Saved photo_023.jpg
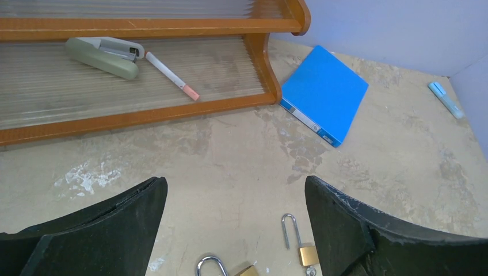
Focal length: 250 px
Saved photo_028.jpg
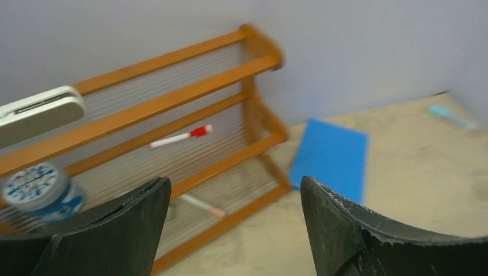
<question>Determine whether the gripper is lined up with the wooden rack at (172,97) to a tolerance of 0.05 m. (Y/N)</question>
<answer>N</answer>
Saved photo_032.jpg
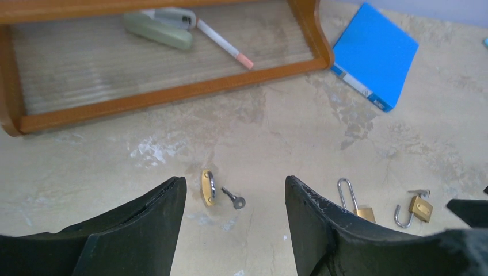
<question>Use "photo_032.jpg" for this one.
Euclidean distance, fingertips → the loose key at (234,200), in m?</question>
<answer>0.226</answer>
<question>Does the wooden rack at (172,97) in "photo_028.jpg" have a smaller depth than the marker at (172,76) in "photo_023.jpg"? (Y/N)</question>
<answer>Y</answer>
